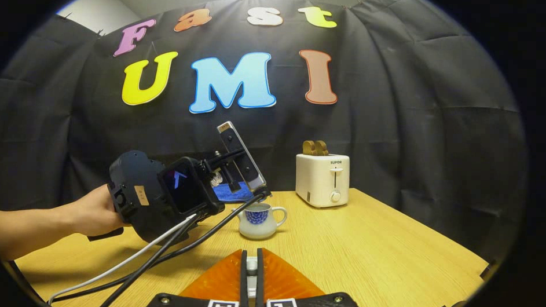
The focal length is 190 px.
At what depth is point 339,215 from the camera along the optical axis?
1.433ft

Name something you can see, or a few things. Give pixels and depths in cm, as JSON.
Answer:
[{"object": "light wooden table", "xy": [370, 259], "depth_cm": 21.9}]

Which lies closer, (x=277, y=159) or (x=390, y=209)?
(x=390, y=209)

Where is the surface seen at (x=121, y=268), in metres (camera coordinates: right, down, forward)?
(-0.233, 0.200, 0.158)

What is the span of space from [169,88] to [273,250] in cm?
79.8

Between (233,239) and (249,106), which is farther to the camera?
(249,106)

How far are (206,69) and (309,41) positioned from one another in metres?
0.52

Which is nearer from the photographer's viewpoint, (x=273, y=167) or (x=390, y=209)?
(x=390, y=209)

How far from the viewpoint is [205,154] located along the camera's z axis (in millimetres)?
706

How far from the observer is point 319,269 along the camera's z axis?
0.700ft

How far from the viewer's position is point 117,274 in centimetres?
14.0

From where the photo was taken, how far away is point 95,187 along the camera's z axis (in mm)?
611

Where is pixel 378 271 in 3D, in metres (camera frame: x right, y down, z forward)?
(0.162, 0.183, 0.180)

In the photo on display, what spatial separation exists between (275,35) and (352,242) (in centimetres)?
95.7

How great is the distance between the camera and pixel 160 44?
68.1cm

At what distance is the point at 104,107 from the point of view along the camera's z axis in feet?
2.06

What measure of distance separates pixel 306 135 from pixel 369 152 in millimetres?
294

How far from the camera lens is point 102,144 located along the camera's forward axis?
0.63 metres
